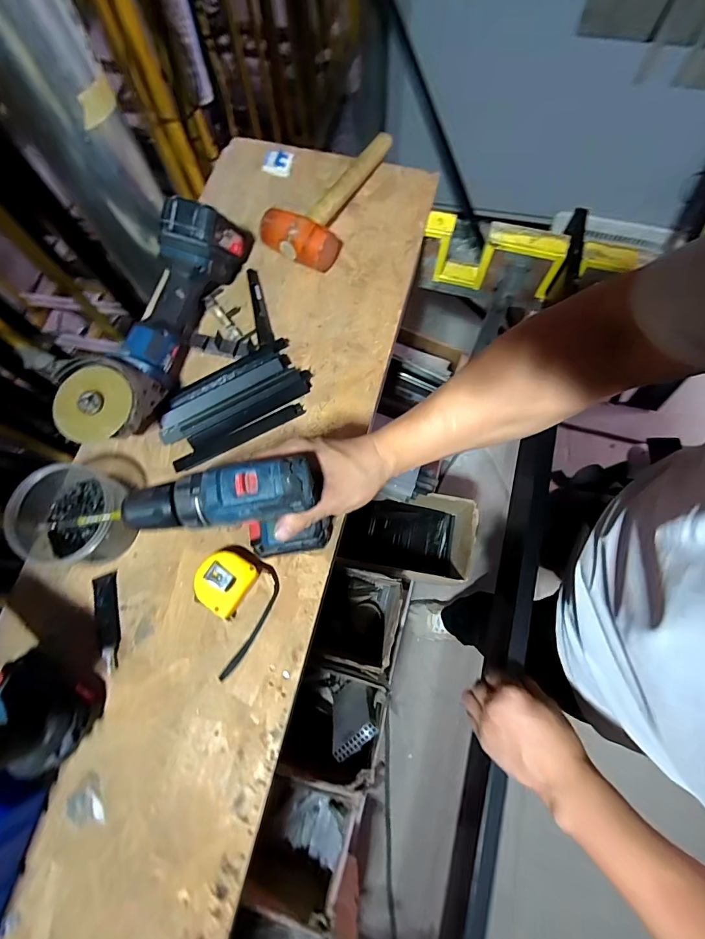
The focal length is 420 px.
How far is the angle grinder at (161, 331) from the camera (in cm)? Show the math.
Endpoints: (219, 212), (81, 445)
Actual size ≈ 36.4 cm
Apparent size = √((219 − 81)² + (445 − 212)²) = 271 px
Depth = focal length × actual size ÷ apparent size = 420 × 36.4 ÷ 271 = 56.4 cm
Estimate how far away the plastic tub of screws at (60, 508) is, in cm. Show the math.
Endpoints: (2, 531), (137, 531)
Actual size ≈ 16.3 cm
Apparent size = 137 − 2 = 135 px
Depth = focal length × actual size ÷ apparent size = 420 × 16.3 ÷ 135 = 50.7 cm
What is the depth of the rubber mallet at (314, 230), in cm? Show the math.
Endpoints: (384, 132), (316, 272)
Actual size ≈ 24.1 cm
Apparent size = √((384 − 316)² + (272 − 132)²) = 156 px
Depth = focal length × actual size ÷ apparent size = 420 × 24.1 ÷ 156 = 64.9 cm
